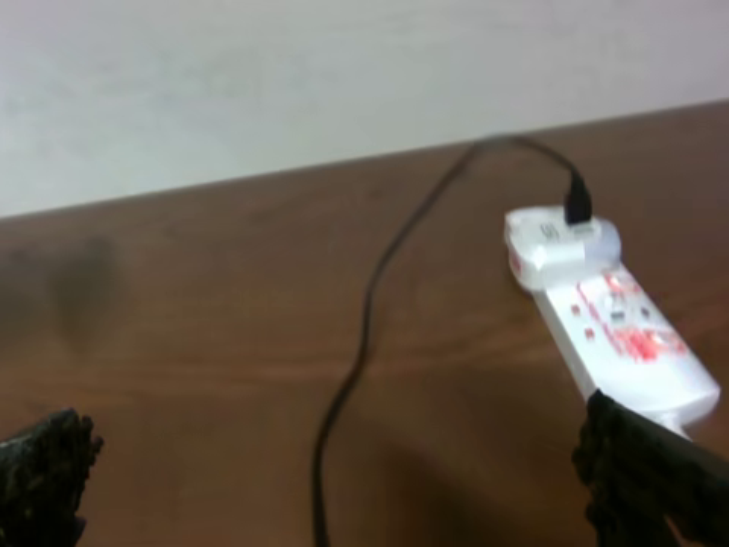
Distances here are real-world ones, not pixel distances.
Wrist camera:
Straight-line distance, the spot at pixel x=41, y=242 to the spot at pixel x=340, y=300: 44.4 cm.
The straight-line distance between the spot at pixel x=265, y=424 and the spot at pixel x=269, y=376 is 4.4 cm.
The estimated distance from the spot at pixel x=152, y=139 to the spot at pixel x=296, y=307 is 32.8 cm.
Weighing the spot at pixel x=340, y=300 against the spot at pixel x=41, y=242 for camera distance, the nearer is the spot at pixel x=340, y=300.
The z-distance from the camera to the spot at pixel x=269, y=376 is 37.0 cm.
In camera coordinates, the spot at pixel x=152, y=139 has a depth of 59.1 cm.
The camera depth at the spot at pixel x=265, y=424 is 33.6 cm.
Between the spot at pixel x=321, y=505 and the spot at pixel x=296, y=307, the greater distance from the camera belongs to the spot at pixel x=296, y=307.
